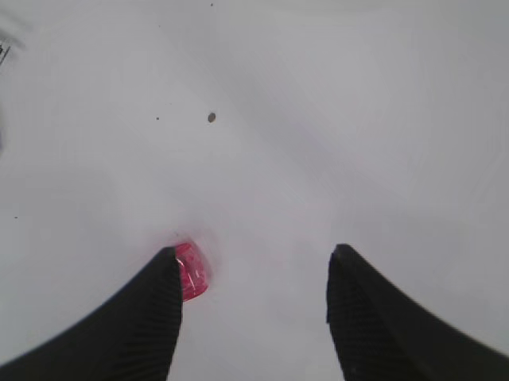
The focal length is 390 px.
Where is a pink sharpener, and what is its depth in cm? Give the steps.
Location: (192, 272)
Edges: (189, 239), (198, 295)
Apparent size = √((198 - 189)² + (295 - 239)²) = 57 px
Physical size ≈ 4.0 cm
Distance from the camera = focal length × physical size / apparent size = 390 × 4.0 / 57 = 27.4 cm
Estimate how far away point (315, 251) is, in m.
0.287
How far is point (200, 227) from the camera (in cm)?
28.4
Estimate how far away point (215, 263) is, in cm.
28.8
